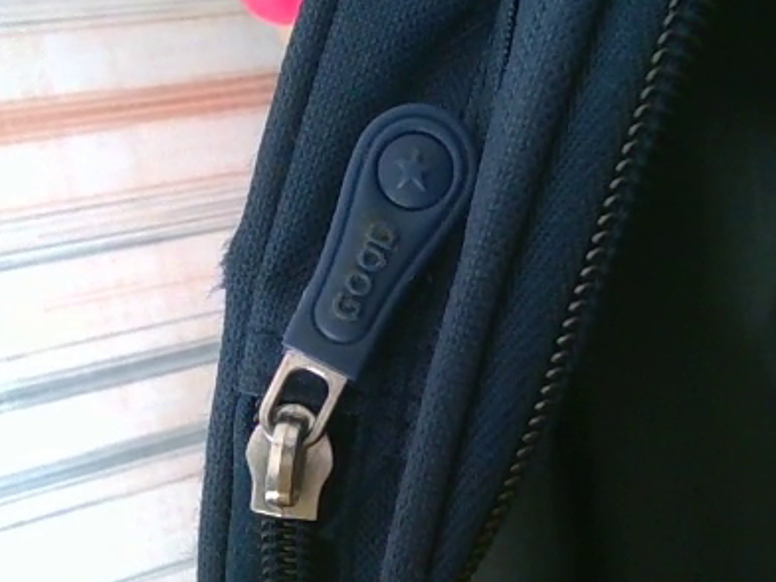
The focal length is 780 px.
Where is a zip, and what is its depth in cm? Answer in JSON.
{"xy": [414, 161], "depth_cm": 8.8}
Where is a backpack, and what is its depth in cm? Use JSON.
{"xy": [551, 343], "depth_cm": 7.6}
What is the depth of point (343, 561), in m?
0.098
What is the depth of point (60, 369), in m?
0.656
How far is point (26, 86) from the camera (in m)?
0.639
